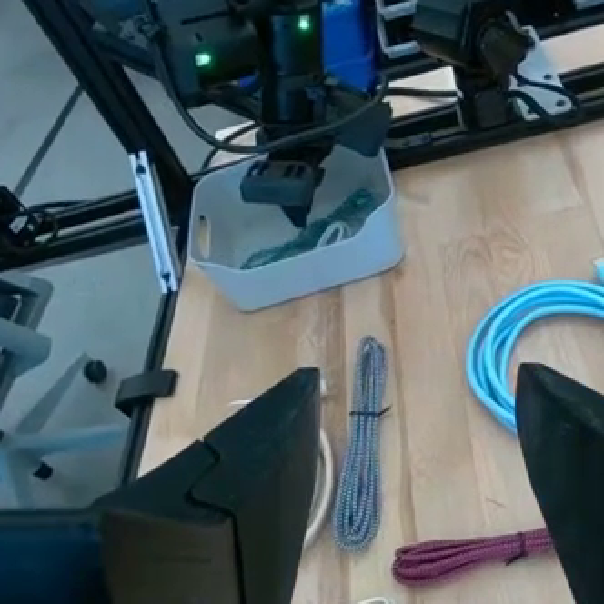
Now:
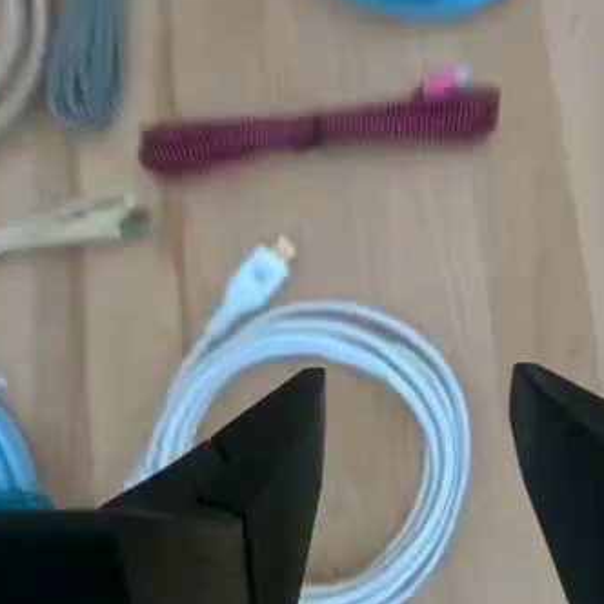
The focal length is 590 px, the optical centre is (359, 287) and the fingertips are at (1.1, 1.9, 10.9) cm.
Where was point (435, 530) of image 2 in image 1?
out of view
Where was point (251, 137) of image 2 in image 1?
[473, 555]
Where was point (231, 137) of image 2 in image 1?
[457, 555]
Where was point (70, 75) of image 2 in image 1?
[346, 513]
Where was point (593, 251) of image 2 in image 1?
out of view
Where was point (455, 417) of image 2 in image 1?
out of view
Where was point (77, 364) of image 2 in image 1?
out of view
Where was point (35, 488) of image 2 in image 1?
out of view
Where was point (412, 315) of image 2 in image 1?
out of view
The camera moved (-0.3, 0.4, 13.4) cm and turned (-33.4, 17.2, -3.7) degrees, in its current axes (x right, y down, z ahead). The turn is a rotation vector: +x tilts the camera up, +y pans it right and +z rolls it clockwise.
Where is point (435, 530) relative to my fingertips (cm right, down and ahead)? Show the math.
Same point in image 1: out of view, so can't triangulate
Depth ≈ 25.1 cm
Right of the camera = (x - centre x) × depth / focal length = (435 - 359) × 25.1 / 590 = 3.2 cm
Down from the camera = (y - centre y) × depth / focal length = (530 - 287) × 25.1 / 590 = 10.3 cm
From the fingertips = (right, down, depth) - fingertips = (3.2, 10.3, 25.1) - (1.1, 1.9, 10.9) = (2.1, 8.4, 14.2) cm
Would the fingertips close on that exact spot? no
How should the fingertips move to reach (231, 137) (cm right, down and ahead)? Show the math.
Same point in image 1: (457, 555)
Lens distortion: too large to triangulate
Depth ≈ 26.9 cm
Right of the camera = (x - centre x) × depth / focal length = (231 - 359) × 26.9 / 590 = -5.8 cm
Down from the camera = (y - centre y) × depth / focal length = (137 - 287) × 26.9 / 590 = -6.8 cm
From the fingertips = (right, down, depth) - fingertips = (-5.8, -6.8, 26.9) - (1.1, 1.9, 10.9) = (-6.9, -8.7, 16.0) cm
Would the fingertips close on that exact spot? no
